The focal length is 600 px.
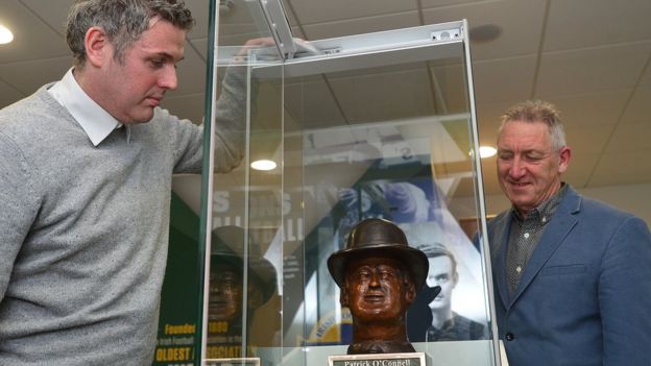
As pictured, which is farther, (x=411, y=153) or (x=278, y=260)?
(x=411, y=153)

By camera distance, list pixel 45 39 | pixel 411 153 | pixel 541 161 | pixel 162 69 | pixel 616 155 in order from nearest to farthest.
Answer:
pixel 162 69, pixel 541 161, pixel 411 153, pixel 45 39, pixel 616 155

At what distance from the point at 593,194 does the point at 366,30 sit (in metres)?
4.18

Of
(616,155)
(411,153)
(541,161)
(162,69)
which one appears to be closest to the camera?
(162,69)

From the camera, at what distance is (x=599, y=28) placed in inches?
123

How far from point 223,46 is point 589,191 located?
239 inches

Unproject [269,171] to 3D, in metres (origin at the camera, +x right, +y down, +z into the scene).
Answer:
(-0.13, -0.03, 1.37)

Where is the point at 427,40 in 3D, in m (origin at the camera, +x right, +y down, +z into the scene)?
(0.25, -0.35, 1.45)

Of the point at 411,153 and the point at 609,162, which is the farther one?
the point at 609,162

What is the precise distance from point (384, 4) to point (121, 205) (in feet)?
6.50

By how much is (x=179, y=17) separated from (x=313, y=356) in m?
0.85

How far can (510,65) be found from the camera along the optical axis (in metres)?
3.54

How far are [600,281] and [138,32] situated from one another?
1212 millimetres

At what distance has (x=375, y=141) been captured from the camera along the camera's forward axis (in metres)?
2.22

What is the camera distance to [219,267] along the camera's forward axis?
94cm

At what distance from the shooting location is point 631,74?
12.1ft

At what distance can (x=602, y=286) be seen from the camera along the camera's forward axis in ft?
4.75

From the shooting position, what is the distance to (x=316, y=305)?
1.97 meters

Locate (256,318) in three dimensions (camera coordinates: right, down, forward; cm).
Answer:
(-14, 27, 120)

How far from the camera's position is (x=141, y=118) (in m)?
1.29

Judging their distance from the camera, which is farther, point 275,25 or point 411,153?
point 411,153

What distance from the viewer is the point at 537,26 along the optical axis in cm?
311

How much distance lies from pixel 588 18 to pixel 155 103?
8.28ft
